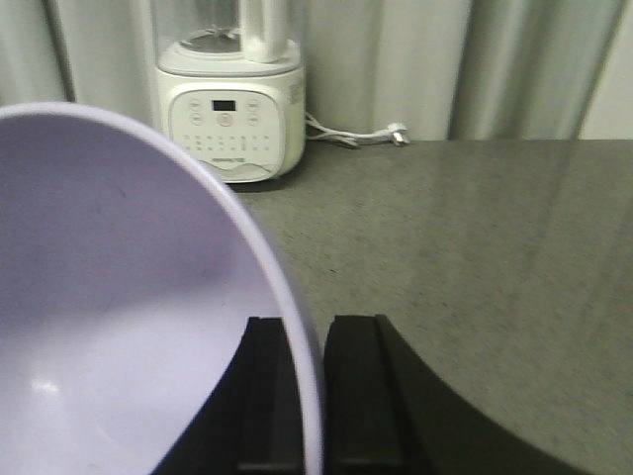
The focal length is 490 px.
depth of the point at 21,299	15.4 centimeters
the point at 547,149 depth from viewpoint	82.5 centimeters
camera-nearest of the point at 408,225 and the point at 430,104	the point at 408,225
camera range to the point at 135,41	78.2 centimeters
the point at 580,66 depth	80.0 centimeters
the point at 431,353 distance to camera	45.9 centimeters
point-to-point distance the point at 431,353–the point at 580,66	59.7 centimeters
